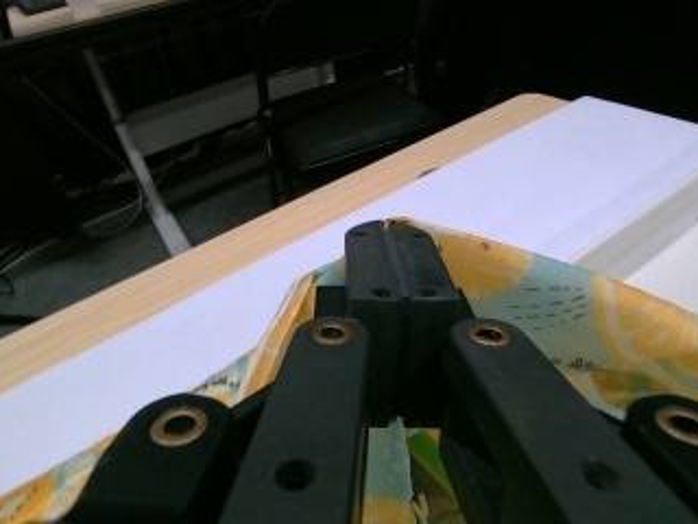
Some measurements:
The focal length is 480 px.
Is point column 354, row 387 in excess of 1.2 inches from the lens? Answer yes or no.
yes
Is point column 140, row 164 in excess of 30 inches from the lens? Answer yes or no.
yes
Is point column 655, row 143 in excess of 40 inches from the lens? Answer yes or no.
no
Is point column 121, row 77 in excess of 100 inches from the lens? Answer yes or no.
no
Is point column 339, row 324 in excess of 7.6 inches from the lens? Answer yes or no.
no
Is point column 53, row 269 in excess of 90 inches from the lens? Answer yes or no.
no
